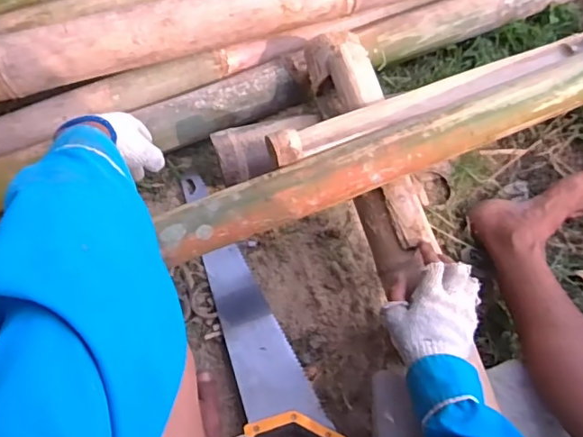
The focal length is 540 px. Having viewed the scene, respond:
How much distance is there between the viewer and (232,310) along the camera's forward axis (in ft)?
2.744

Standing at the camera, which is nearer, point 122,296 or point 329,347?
point 122,296

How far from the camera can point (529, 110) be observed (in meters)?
0.731

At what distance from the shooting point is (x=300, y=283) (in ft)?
2.809

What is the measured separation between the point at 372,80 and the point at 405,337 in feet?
1.249

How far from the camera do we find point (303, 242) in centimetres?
86.8

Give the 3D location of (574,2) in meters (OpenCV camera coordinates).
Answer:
(0.553, -0.420, 1.061)

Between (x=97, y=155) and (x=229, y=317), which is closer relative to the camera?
(x=97, y=155)

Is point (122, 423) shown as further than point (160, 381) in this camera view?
No

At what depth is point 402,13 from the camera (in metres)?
0.992

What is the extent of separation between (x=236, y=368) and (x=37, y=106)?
1.767 feet

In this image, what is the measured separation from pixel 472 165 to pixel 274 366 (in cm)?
49.1

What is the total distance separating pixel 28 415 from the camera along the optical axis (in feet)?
0.838

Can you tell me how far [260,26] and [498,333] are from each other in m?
0.625

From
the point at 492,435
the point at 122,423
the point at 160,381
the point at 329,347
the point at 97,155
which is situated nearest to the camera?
the point at 122,423

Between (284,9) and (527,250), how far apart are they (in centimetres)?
54.3

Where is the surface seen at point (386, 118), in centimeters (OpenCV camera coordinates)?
(12.9, -13.5, 73.4)

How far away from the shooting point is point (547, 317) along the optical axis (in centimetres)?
72.2

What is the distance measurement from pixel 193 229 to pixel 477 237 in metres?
0.473

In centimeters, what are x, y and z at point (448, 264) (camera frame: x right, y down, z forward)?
(19.3, 5.7, 65.4)

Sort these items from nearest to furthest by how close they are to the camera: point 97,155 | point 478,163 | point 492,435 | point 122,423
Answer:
1. point 122,423
2. point 97,155
3. point 492,435
4. point 478,163

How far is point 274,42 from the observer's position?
0.960 metres

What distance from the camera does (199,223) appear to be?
25.56 inches
